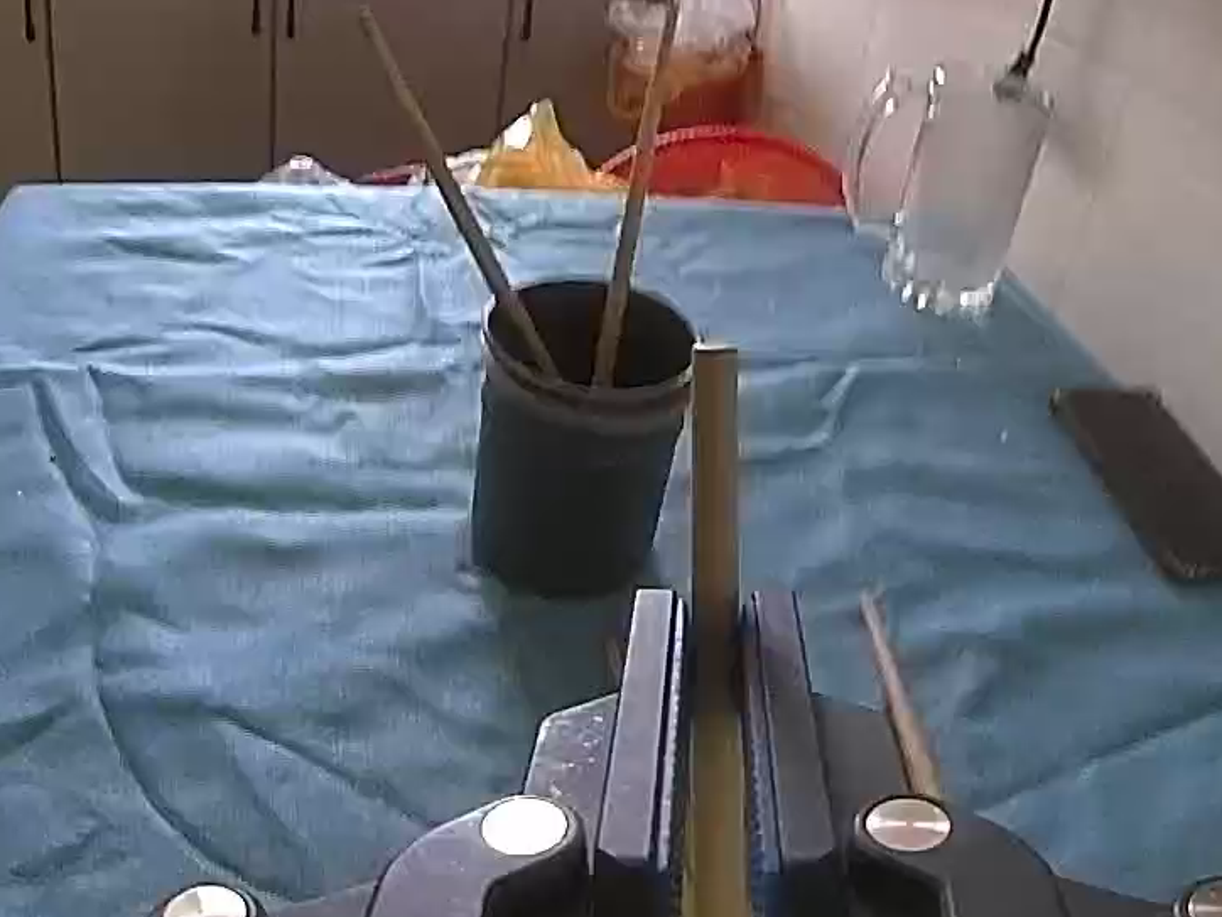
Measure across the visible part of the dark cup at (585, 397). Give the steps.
Real span ≈ 12.3 cm
Edges: (572, 596), (593, 281)
Apparent span = sqrt((593 - 572)^2 + (596 - 281)^2) = 316 px
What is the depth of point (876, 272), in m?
0.714
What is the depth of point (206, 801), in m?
0.279
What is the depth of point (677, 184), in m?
1.158
